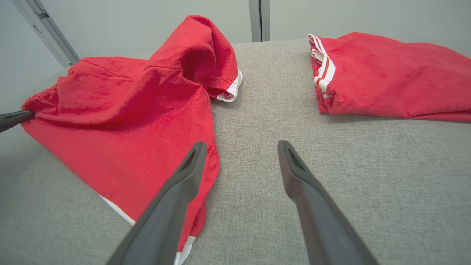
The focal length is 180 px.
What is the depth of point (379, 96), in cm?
19.0
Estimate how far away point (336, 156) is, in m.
0.179
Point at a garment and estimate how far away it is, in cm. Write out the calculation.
Location: (120, 122)
Opposite edges: (96, 191), (227, 41)
Size in the image = sqrt((227 - 96)^2 + (191 - 41)^2) = 199 px
Physical size: about 23.1 cm
Distance from the camera = focal length * physical size / size in the image = 180 * 23.1 / 199 = 20.9 cm
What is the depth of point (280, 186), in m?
0.170
